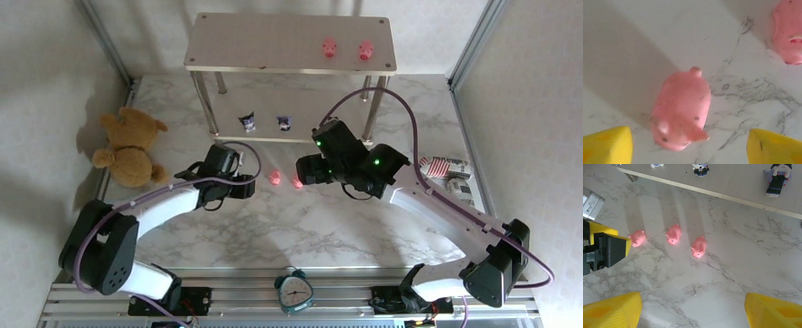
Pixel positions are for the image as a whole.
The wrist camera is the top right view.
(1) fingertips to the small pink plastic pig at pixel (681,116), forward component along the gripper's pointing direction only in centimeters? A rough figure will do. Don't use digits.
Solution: Two centimetres
